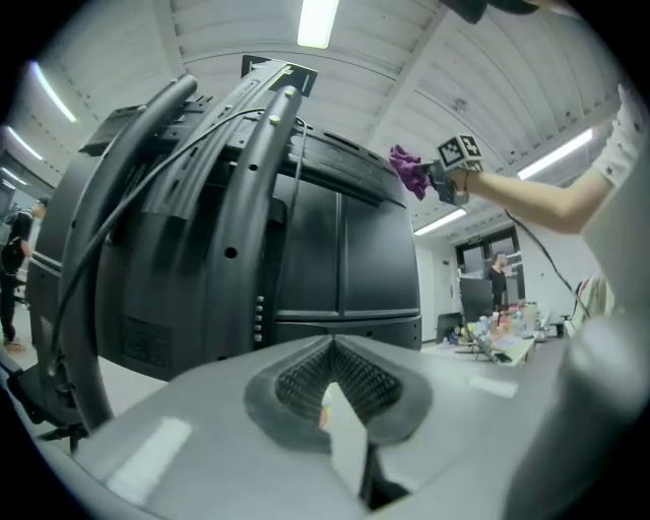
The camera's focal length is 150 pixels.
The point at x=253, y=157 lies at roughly 0.5 feet from the camera.
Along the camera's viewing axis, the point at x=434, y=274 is 9.4 feet out.
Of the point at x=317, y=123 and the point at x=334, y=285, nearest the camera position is the point at x=334, y=285.
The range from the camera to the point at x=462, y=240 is 9.2 feet.
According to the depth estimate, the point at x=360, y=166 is 0.9 feet from the camera.
